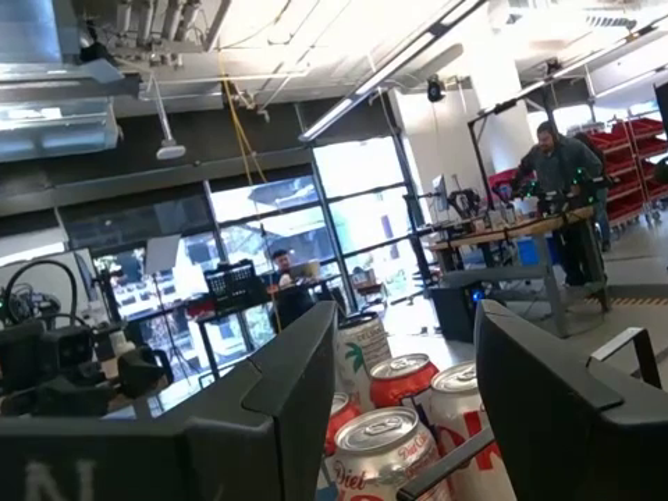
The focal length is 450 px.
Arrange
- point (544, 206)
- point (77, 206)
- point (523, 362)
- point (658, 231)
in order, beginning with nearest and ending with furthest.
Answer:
point (523, 362) → point (544, 206) → point (77, 206) → point (658, 231)

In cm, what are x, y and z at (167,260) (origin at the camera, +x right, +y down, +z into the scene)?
(-124.8, 8.0, 354.7)

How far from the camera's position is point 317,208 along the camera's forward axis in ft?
15.286

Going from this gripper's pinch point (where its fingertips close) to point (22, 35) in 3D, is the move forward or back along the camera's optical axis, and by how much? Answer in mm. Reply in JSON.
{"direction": "forward", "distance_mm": 2549}

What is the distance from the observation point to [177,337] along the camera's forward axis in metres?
3.714

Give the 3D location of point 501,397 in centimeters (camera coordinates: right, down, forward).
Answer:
(3.6, 3.2, 9.5)

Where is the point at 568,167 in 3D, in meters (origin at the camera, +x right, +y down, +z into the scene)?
(1.838, -0.650, 3.403)

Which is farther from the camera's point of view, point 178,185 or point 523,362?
point 178,185

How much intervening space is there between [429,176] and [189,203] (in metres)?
2.386

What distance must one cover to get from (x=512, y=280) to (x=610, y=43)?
3.272 meters

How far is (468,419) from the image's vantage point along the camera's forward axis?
28.5 cm

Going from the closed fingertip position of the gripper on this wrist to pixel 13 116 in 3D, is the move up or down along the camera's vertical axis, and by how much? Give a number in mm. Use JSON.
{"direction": "up", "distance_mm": 956}

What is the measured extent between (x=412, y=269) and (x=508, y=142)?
1.597 meters

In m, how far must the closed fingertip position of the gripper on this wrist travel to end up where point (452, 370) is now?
0.244

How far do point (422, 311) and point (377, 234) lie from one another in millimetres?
933

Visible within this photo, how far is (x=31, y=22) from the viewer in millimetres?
2601

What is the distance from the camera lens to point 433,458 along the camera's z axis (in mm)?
257

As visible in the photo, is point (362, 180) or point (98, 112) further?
point (362, 180)

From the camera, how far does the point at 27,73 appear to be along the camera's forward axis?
309.2 cm

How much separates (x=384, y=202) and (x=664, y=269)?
2.864m

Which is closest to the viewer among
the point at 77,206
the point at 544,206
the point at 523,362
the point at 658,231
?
the point at 523,362

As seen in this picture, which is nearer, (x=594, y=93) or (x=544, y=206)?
(x=544, y=206)

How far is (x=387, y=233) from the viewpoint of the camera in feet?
15.826

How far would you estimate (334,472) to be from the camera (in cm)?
26.0

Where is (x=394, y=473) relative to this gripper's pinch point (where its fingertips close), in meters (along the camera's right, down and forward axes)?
(0.012, 0.101, 0.133)

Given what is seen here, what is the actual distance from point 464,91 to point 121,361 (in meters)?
4.924

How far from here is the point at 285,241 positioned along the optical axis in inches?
177.58
